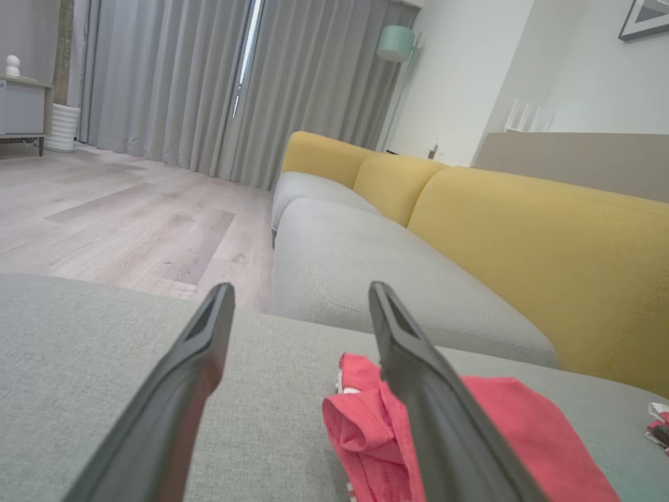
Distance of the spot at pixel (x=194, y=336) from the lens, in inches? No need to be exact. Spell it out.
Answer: Three inches.
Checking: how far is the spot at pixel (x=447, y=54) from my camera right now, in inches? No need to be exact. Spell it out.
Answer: One hundred inches.
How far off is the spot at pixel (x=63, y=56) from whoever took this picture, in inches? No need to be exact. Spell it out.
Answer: Ninety-four inches.
